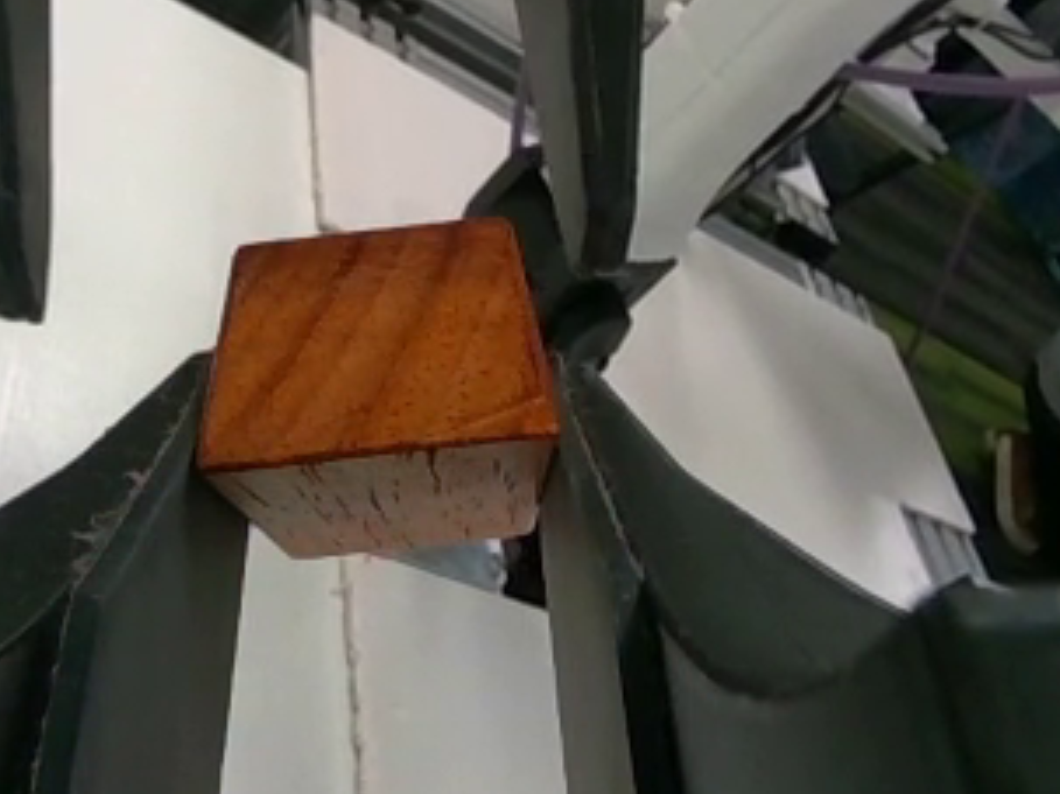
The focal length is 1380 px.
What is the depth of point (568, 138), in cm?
15.8
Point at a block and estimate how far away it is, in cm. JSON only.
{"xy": [383, 407], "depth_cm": 12.5}
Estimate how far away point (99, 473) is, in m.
0.11
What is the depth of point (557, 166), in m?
0.16
